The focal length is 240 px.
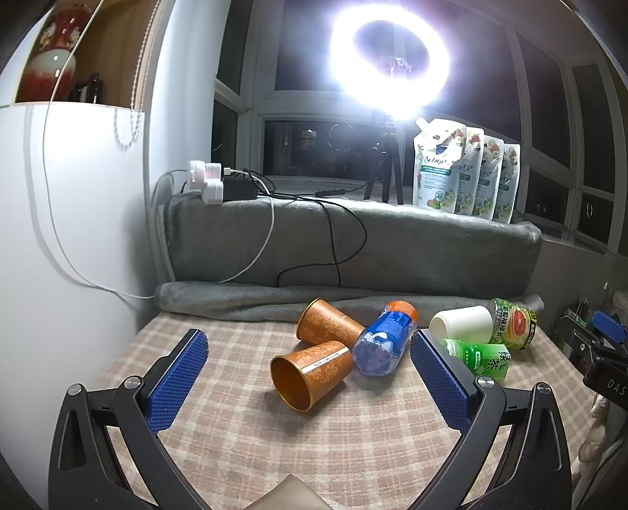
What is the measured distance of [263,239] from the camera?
15.97 inches

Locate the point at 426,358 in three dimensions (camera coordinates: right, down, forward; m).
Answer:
(0.050, 0.042, 0.089)

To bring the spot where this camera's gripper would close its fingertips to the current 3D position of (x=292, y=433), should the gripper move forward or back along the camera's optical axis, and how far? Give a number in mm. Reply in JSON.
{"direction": "forward", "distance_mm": 82}

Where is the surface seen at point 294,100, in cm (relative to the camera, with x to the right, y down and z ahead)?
(-6.9, -73.9, 94.0)

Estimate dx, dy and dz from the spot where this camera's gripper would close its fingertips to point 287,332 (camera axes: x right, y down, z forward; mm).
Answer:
(-36, 82, 249)

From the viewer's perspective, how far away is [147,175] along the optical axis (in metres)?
0.38

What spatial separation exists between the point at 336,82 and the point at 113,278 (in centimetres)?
114.5

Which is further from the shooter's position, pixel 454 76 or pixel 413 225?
pixel 454 76

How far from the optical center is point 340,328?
317 millimetres

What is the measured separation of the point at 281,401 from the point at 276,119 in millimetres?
1145

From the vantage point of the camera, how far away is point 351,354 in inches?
11.89

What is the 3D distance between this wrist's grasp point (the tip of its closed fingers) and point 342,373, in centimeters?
17.0

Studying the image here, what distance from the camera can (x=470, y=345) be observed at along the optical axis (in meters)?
0.26

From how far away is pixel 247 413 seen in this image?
230 millimetres

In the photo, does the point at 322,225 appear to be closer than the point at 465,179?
Yes

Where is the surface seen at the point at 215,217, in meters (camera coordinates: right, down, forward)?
(-0.167, -0.076, 0.398)

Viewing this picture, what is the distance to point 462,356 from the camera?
242 millimetres

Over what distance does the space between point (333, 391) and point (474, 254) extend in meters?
0.36

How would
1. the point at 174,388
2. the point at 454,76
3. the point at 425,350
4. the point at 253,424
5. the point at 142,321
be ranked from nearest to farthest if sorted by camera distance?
the point at 174,388, the point at 425,350, the point at 253,424, the point at 142,321, the point at 454,76

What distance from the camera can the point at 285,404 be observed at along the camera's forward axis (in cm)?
25.0

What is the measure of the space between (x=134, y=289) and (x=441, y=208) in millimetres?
668

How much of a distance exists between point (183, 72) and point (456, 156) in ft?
2.20

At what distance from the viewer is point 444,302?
1.283 feet

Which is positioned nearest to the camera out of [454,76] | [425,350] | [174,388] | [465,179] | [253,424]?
[174,388]

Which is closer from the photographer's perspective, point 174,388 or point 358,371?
point 174,388

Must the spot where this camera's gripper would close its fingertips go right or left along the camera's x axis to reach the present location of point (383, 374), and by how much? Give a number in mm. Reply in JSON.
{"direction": "right", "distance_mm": 96}

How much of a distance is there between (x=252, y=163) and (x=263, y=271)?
2.664 ft
